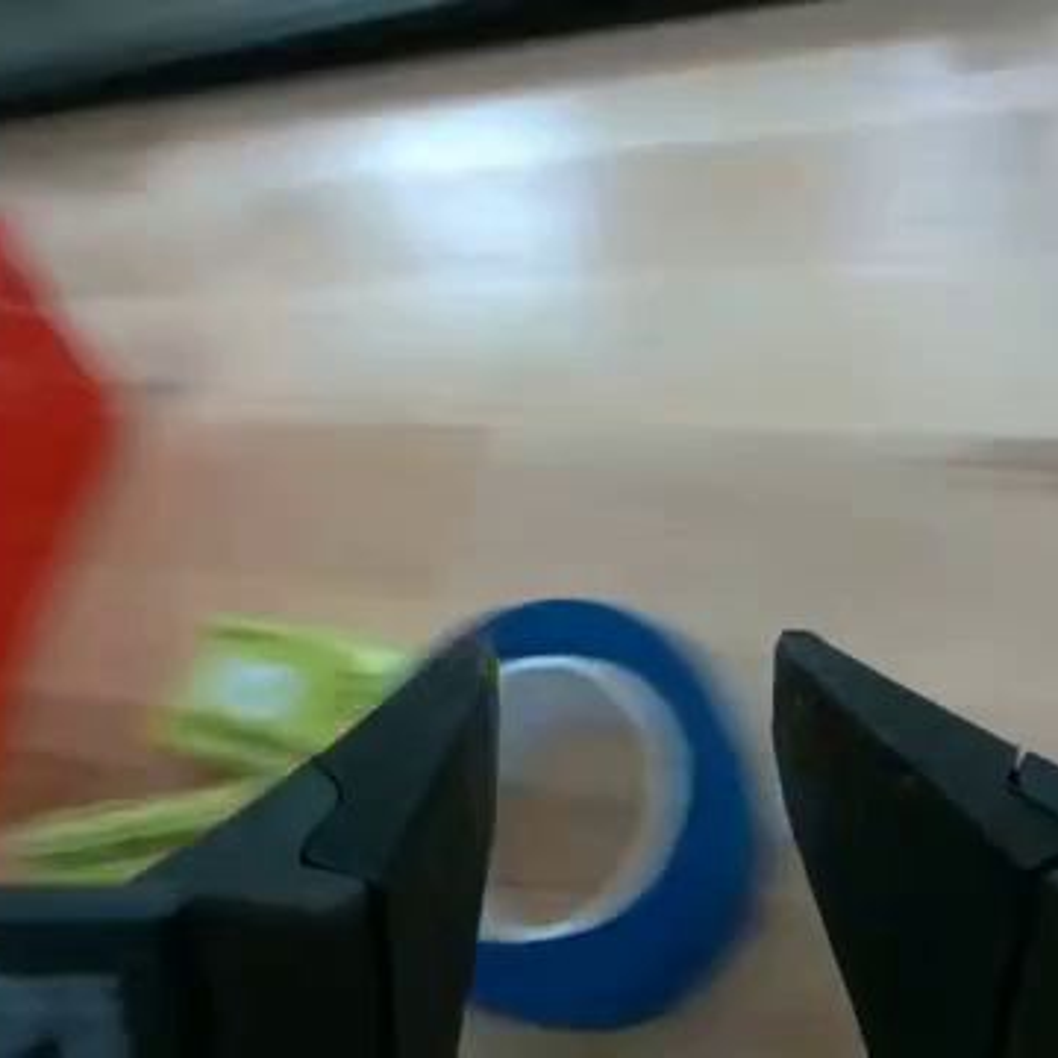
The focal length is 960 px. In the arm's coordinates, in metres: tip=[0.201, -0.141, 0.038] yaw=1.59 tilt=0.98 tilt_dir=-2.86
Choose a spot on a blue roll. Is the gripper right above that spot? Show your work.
Blue roll: at (586, 809)
Going straight down, the gripper lands at: (747, 801)
Offset right in the image: about -0.028 m
Offset up in the image: about 0.003 m
Image right, in the arm's axes = (cos(yaw), sin(yaw)) = (cos(1.59), sin(1.59)) = (-0.019, 1.000)
Image up, in the arm's axes = (-sin(yaw), cos(yaw)) = (-1.000, -0.019)
Move = offset right * image right + offset up * image up = -0.028 * (-0.019, 1.000) + 0.003 * (-1.000, -0.019) = (-0.002, -0.028) m
Goal = tip + move = (0.201, -0.141) + (-0.002, -0.028) = (0.199, -0.169) m
Distance to move = sqrt((-0.002)^2 + (-0.028)^2) = 0.028 m
Lined up (within 0.02 m)? 0.028 >= 0.02, so no
